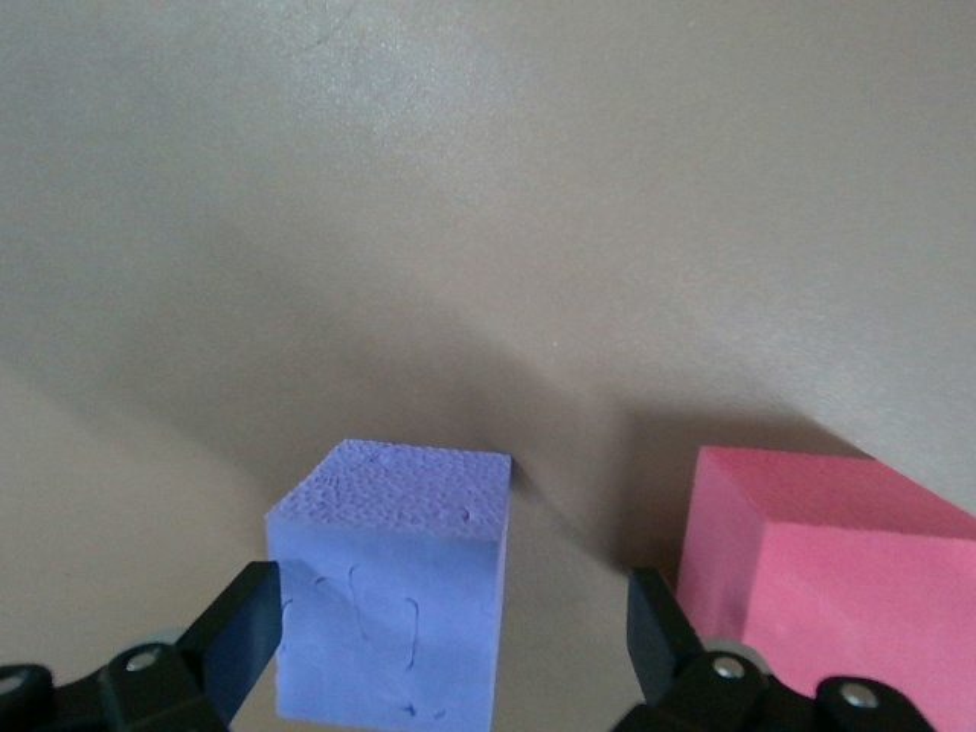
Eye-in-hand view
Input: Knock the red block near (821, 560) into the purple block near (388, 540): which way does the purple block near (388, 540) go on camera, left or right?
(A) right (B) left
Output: B
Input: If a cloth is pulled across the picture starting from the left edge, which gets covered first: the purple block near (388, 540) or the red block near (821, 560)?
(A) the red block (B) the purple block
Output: B
